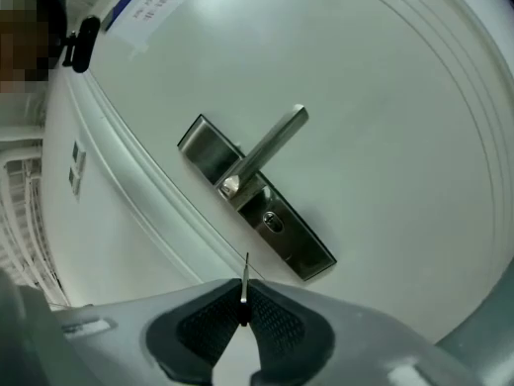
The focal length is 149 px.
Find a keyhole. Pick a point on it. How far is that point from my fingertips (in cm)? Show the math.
Where the fingertips would meet: at (236, 273), depth ≈ 10.7 cm
Keyhole: at (272, 221), depth ≈ 22.0 cm
Forward = object depth - fingertip depth = 22.0 - 10.7 = 11.3 cm
Right of the fingertips ≈ 4.6 cm
Down from the fingertips ≈ -2.6 cm
Distance = √(forward² + right² + down²) = √(11.3² + 4.6² + (-2.6)²) = 12.5 cm
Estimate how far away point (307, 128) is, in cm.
18.3
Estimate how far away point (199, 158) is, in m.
0.22
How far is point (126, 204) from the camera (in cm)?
26.6
